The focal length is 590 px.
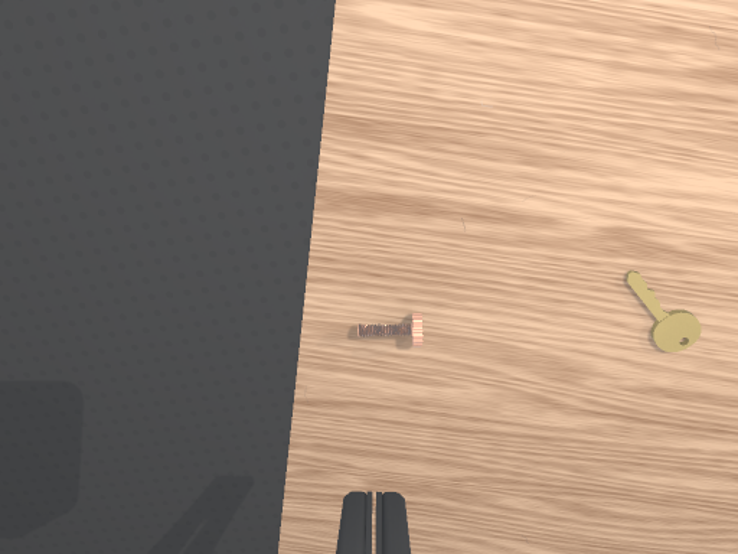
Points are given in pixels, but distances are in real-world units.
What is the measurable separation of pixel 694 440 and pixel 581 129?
0.167 meters

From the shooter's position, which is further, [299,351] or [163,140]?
[299,351]

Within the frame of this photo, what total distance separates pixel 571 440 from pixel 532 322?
7.1 cm

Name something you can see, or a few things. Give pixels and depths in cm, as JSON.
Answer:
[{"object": "key", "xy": [666, 321], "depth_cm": 25.0}, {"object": "bolt", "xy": [397, 329], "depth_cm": 24.9}]

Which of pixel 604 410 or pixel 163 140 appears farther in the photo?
pixel 604 410

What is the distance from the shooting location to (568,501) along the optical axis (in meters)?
0.302

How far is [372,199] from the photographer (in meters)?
0.233

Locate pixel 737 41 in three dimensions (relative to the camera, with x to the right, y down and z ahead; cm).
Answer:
(12.8, -8.2, 20.3)

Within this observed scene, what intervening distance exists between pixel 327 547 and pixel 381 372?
121 mm

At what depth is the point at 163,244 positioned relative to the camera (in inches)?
9.67

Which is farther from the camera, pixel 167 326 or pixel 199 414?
pixel 199 414

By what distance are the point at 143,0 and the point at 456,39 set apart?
0.110 meters

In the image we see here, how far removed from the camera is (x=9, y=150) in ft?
0.754

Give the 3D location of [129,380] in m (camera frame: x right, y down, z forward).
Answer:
(-0.113, 0.049, 0.278)

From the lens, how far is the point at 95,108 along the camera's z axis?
22.1 cm

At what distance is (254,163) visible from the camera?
229 mm

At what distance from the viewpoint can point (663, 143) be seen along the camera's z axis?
0.721ft

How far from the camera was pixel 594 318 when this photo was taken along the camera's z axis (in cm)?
25.4
